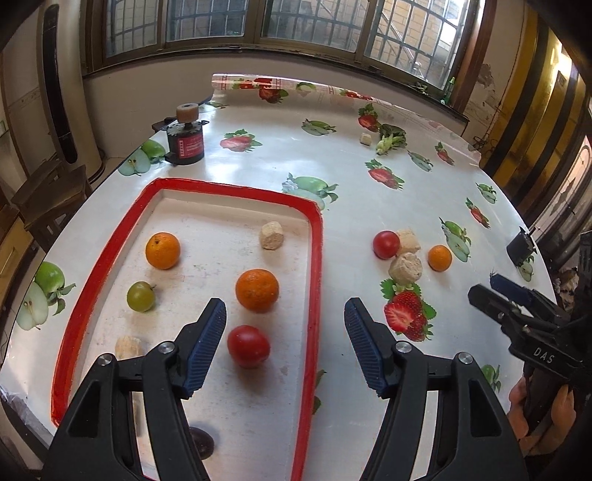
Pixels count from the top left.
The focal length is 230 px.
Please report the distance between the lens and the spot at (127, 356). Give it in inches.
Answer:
That's 5.0 in.
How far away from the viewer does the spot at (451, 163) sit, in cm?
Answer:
It's roughly 52.2 cm from the lens.
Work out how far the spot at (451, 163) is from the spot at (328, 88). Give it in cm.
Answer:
I'd say 42.9 cm.
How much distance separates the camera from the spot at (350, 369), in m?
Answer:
Roughly 0.172 m.
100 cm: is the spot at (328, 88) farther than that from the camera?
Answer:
no
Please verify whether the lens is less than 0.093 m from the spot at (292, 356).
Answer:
no
